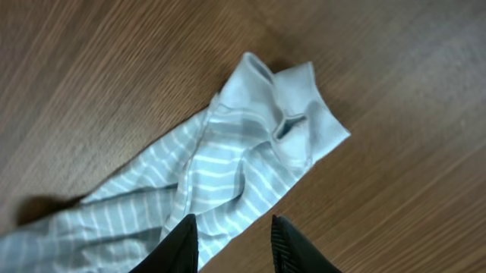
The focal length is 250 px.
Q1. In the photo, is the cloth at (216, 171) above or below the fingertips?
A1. The cloth at (216, 171) appears above the fingertips in the photo.

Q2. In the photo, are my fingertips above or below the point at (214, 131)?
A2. In the photo, the fingertips are below the point at (214, 131).

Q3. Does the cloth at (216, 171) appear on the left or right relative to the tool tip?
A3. Left for the cloth at (216, 171).

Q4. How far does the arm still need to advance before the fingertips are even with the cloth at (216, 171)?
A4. The cloth at (216, 171): 71 mm.

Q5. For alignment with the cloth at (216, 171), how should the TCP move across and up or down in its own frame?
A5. Move the gripper 17 mm left and 21 mm down.

